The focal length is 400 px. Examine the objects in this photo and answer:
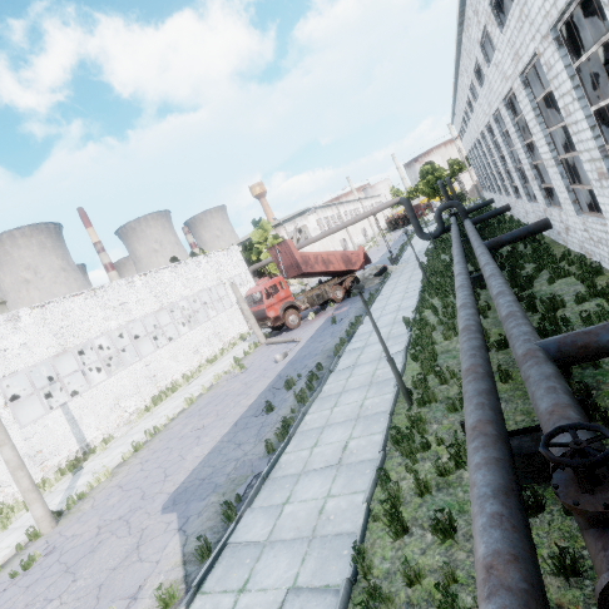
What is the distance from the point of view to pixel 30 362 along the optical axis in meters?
19.3

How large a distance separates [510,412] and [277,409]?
8029mm

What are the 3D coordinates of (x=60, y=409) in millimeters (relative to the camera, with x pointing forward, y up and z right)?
(19870, -5151, -12166)

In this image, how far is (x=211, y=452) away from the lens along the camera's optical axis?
1324cm

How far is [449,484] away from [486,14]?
50.2ft

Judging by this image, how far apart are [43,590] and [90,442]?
12.0 metres

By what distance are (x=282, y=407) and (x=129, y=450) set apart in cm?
735

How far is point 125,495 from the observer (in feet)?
42.6

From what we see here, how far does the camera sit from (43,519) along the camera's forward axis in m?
12.8

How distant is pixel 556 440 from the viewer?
17.2 feet

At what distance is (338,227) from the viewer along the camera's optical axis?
3696 centimetres

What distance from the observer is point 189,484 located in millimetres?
11722

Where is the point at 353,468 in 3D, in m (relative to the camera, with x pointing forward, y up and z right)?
(8.92, -3.49, 1.05)

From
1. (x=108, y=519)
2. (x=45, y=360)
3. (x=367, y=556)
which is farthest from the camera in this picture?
(x=45, y=360)

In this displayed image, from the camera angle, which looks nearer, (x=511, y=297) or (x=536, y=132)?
(x=511, y=297)

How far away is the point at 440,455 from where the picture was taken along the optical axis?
8.06 m

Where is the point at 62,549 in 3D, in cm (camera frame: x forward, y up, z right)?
(1135, -678, -677)

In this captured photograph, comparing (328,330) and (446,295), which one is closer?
(446,295)

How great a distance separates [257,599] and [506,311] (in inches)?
313

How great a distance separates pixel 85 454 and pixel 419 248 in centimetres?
3185

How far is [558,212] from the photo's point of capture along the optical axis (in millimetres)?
16426

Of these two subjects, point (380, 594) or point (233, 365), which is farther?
point (233, 365)

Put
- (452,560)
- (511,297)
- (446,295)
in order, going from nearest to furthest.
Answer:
(452,560), (511,297), (446,295)
